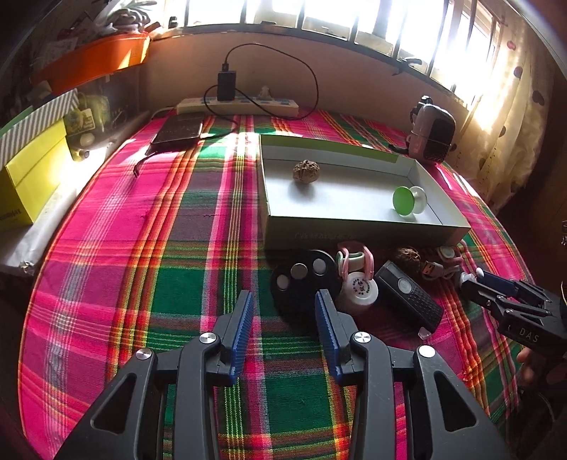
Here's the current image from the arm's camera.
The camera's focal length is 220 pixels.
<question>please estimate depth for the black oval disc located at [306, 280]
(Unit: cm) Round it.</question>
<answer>14 centimetres.</answer>
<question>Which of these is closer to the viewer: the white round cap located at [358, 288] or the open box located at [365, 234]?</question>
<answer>The white round cap.</answer>
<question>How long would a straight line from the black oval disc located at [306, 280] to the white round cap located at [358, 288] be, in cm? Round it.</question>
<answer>4 centimetres.</answer>
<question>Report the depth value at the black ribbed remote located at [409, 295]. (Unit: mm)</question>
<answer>134 millimetres.</answer>
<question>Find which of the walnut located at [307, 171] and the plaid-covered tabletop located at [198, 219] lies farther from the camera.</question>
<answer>The walnut.</answer>
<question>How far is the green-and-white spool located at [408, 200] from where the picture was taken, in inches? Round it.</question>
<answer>8 inches.</answer>
